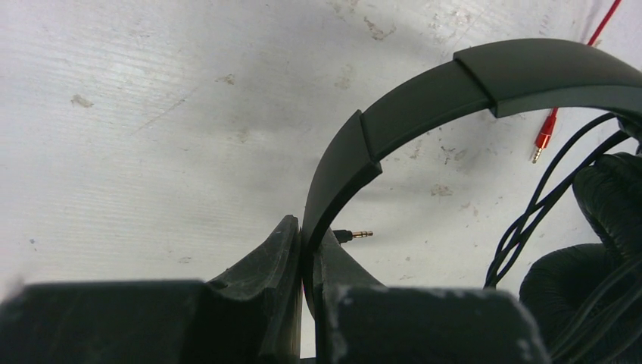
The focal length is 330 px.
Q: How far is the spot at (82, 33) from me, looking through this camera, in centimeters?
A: 14.3 cm
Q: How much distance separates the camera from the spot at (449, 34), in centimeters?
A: 18.7 cm
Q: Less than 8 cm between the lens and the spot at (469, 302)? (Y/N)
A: Y
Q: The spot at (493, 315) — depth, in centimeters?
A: 3.2 cm
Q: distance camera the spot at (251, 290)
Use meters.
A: 0.069 m
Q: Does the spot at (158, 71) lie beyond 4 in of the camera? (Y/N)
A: Y
